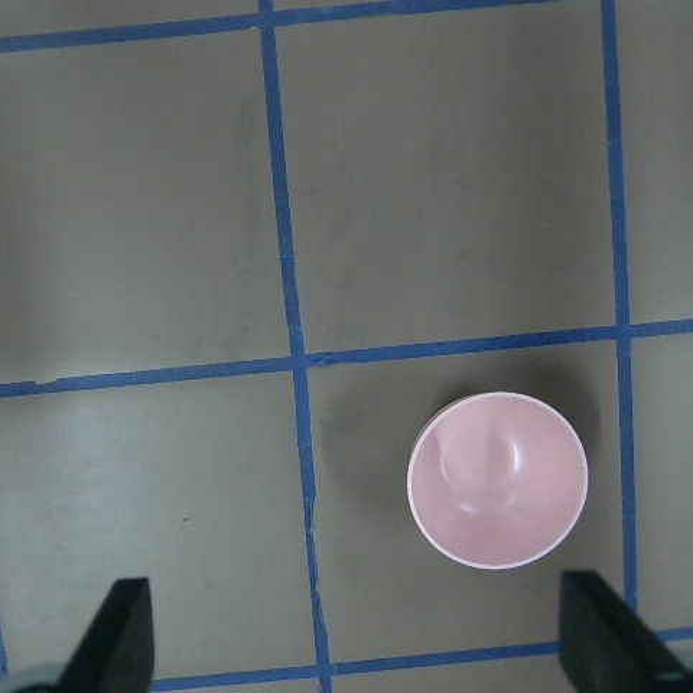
How far to go forward till I'm level with the small deep pink bowl near (498,462)? -> approx. 32.6 cm
In which direction and by how much should the end effector translate sideways to align with the small deep pink bowl near (498,462)? -> right 12.9 cm
